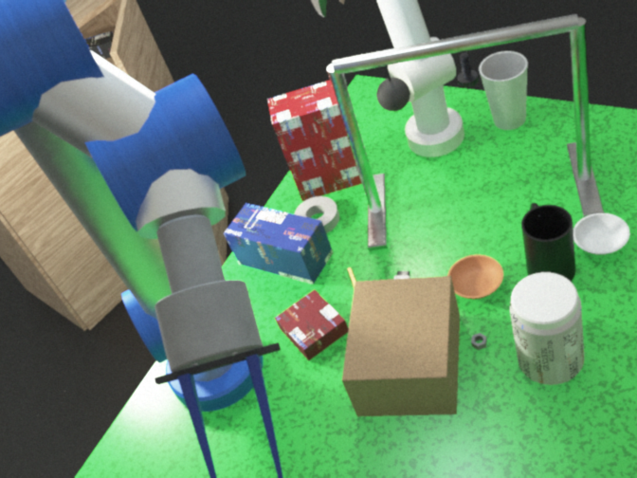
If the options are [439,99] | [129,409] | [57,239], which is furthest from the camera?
[57,239]

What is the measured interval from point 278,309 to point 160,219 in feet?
1.855

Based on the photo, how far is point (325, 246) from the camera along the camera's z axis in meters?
1.325

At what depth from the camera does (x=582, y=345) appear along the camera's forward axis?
42.23 inches

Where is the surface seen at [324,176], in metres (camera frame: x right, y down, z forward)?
(0.010, -0.102, 1.417)

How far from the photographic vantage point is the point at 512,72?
141.7cm

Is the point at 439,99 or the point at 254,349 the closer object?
the point at 254,349

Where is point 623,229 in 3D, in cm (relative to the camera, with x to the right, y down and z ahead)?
(43.4, -1.4, 121.9)

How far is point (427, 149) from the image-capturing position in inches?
56.11

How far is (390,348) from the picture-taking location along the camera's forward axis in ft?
3.586

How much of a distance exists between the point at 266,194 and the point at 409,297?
4.452 feet

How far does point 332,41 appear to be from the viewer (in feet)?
9.474

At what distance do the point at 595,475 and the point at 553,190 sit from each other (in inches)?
18.72

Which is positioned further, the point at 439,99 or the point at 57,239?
the point at 57,239

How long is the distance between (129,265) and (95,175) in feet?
0.525

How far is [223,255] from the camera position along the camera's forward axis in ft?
7.541

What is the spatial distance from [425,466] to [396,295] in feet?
0.731

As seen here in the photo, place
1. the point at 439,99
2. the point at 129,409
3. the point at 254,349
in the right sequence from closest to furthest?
1. the point at 254,349
2. the point at 129,409
3. the point at 439,99

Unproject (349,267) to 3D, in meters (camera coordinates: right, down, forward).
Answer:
(0.047, 0.044, 1.312)

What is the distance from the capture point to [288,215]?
1.323 meters

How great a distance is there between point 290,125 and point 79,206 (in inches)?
20.39

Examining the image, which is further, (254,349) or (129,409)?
(129,409)

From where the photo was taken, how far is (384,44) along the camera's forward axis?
2802 millimetres
